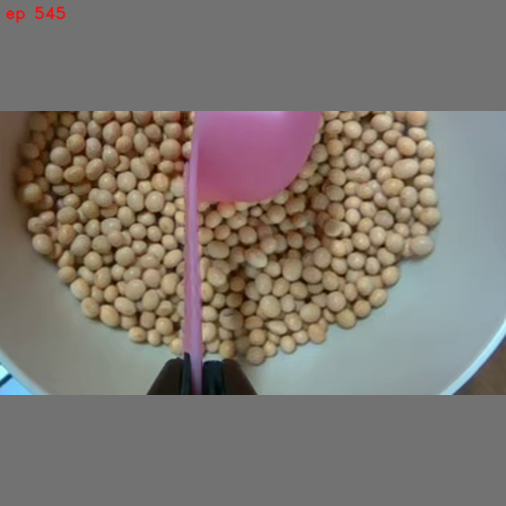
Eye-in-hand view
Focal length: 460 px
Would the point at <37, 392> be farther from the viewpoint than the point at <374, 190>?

No

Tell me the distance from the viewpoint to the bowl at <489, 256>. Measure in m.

0.140 m

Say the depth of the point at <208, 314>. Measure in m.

0.161 m

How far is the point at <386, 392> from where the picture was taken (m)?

0.133 m

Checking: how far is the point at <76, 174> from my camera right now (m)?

0.149 m

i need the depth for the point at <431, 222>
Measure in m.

0.162 m

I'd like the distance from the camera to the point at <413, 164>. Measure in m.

0.165 m

